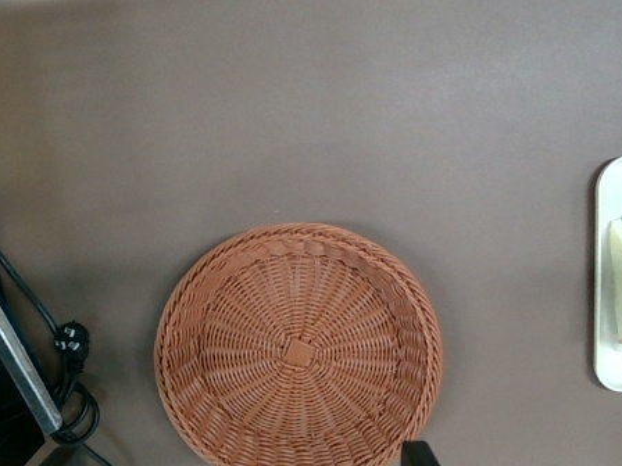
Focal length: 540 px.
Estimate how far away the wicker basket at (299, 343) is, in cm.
54.6
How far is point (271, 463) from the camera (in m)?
0.59
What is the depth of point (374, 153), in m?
0.56
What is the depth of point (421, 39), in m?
0.53
